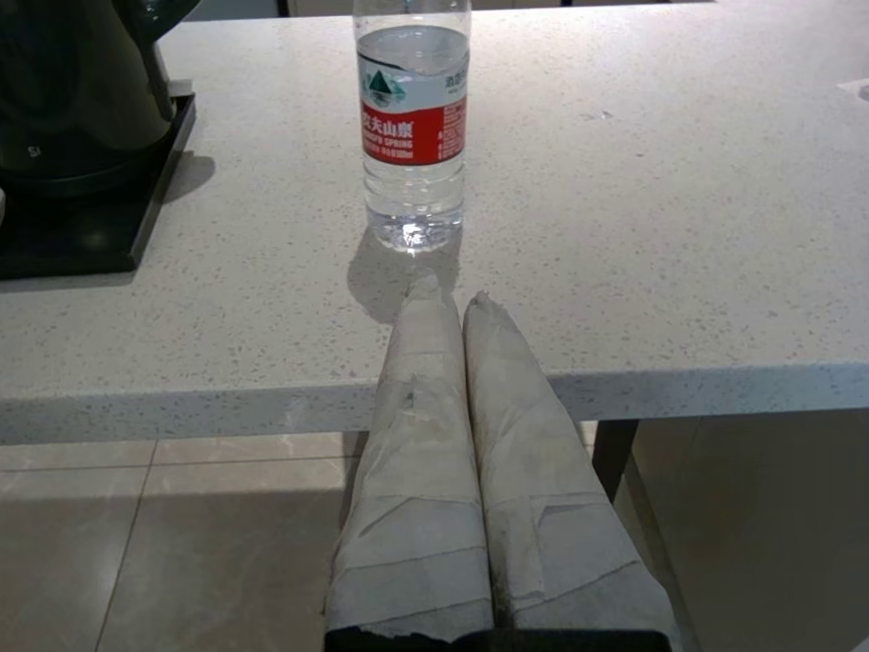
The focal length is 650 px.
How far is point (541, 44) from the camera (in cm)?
60.8
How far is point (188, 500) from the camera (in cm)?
130.8
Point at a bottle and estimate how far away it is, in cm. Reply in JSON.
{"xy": [408, 31], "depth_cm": 31.0}
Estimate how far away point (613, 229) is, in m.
0.39
